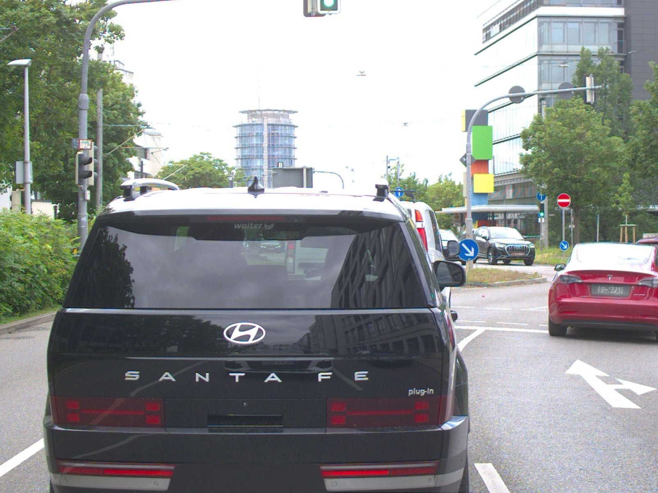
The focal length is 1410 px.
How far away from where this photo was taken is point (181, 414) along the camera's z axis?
549 centimetres

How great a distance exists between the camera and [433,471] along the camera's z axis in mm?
5563

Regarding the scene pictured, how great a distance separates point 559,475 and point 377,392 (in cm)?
370

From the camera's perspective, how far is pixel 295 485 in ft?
17.8

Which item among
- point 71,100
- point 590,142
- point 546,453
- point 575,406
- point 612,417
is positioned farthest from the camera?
point 590,142

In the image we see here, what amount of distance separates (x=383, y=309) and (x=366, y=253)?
256mm

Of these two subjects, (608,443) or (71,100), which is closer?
(608,443)

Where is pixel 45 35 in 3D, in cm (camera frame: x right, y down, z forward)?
(-924, -684, 4589)

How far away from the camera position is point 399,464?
5383 mm

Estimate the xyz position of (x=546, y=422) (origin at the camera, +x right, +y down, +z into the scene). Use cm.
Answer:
(173, 139, 1117)

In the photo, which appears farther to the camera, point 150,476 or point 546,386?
point 546,386

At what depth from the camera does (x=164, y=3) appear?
89.1 ft

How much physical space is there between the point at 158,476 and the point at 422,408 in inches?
41.5

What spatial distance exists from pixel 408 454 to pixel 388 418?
174mm

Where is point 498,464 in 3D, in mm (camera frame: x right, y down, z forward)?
(1101, 1405, 9128)

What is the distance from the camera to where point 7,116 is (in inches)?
1866

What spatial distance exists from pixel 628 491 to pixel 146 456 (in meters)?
3.88

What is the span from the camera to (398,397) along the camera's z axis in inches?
213

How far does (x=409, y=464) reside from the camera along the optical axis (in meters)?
5.38

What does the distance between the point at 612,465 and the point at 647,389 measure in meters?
4.69

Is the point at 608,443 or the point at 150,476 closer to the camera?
the point at 150,476

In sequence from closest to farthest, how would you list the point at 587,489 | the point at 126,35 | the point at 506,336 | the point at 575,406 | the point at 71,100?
the point at 587,489
the point at 575,406
the point at 506,336
the point at 126,35
the point at 71,100

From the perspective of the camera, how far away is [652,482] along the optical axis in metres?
8.61
